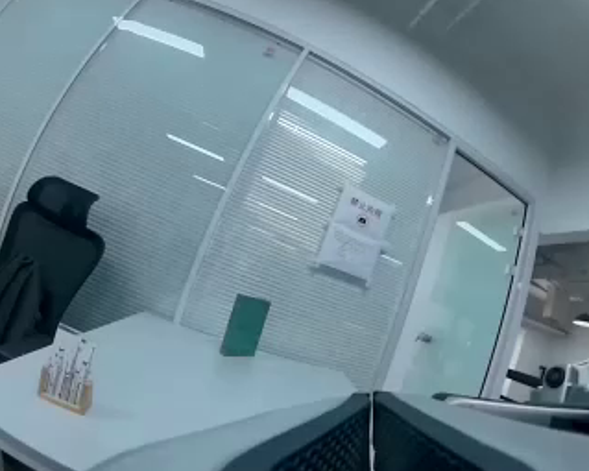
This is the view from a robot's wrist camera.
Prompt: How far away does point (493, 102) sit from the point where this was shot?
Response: around 1.8 m

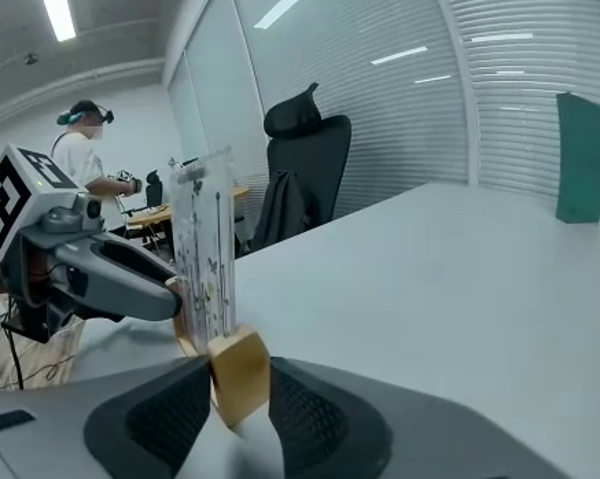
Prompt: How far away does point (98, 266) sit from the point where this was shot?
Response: around 0.1 m

